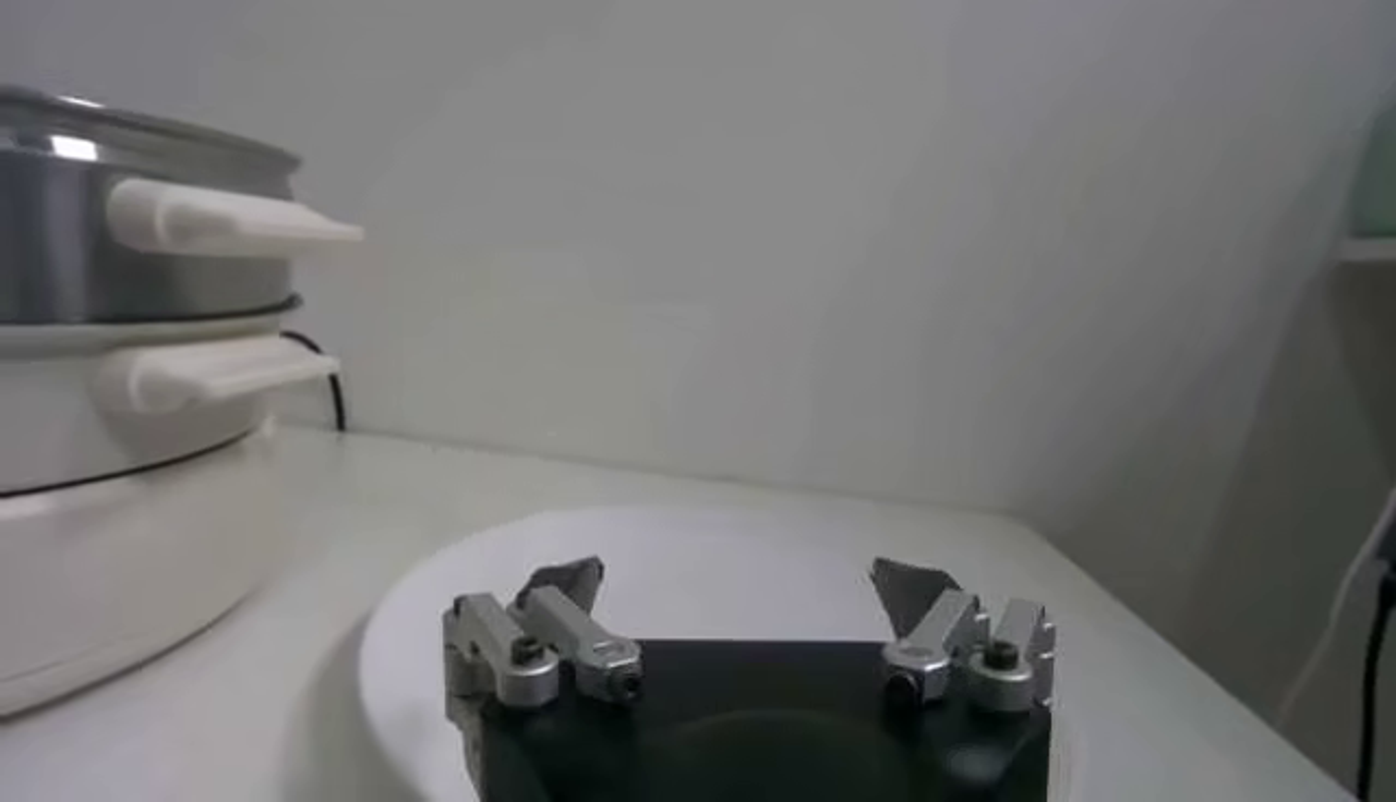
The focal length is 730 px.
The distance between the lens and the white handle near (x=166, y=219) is 24 cm.
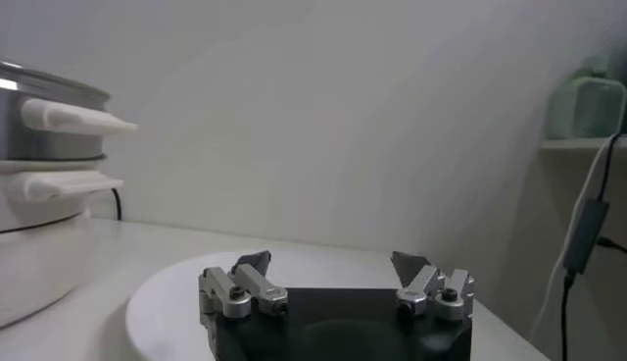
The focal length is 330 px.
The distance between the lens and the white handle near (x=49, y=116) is 25 cm.
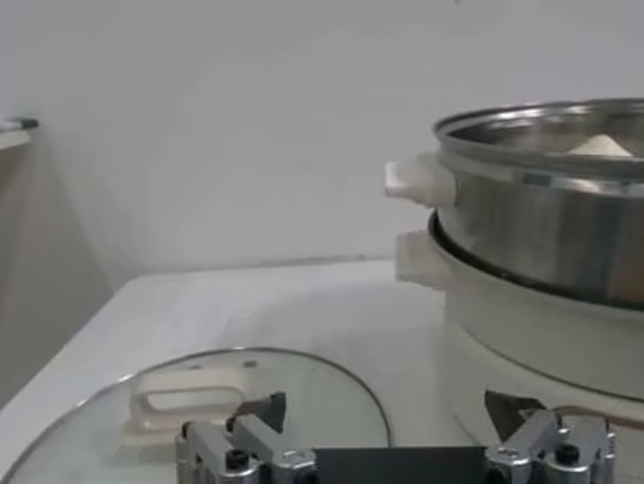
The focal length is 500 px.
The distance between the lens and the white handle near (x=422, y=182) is 32 cm.
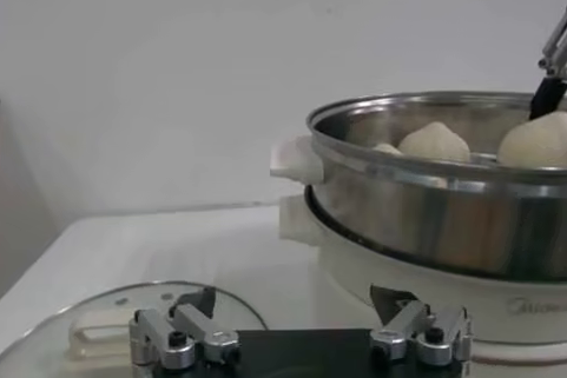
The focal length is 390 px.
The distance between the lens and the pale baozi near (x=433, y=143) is 40 cm.
